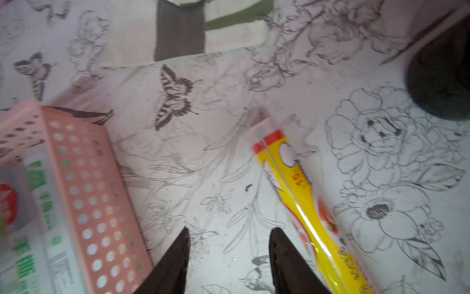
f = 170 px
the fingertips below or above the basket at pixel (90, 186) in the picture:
below
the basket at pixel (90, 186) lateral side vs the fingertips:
left
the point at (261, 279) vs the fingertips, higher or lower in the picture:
lower
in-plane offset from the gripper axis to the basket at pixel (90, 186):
16.2 cm to the left, then 3.7 cm down
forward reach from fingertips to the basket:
8.5 cm
